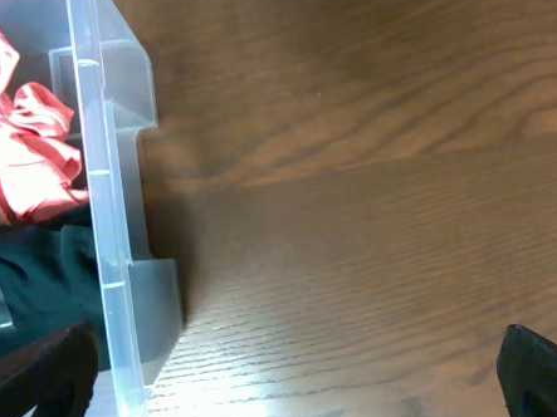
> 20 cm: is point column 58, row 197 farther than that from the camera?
Yes.
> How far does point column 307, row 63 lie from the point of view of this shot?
31.6 cm.
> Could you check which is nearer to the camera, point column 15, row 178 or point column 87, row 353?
Point column 87, row 353.
